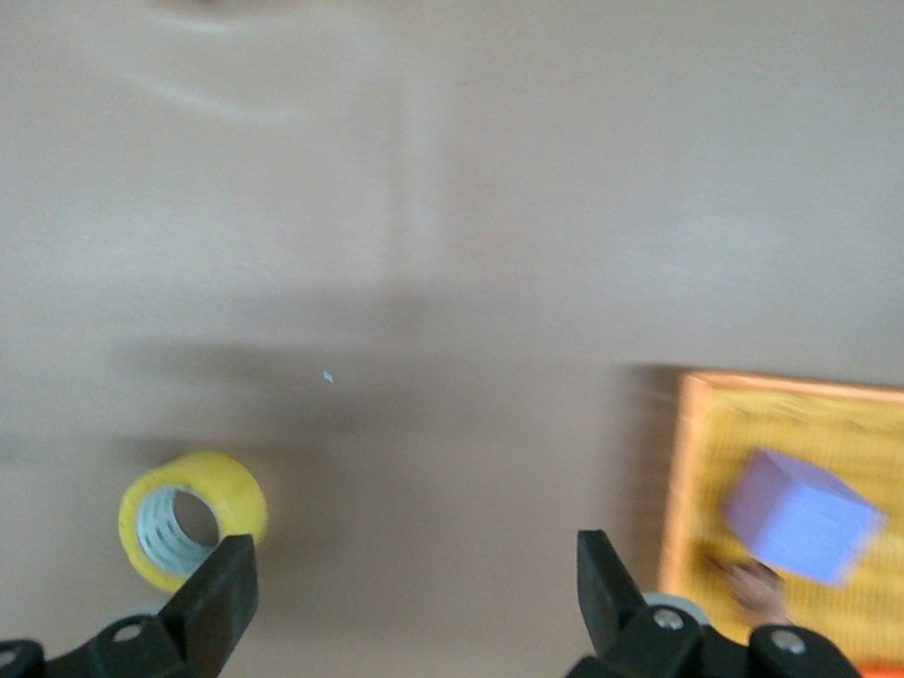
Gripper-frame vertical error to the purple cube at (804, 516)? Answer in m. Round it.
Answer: 0.08 m down
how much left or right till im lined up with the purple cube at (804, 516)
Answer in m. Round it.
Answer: 0.25 m to the right
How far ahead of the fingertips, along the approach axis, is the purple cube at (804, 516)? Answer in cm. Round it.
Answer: ~19 cm
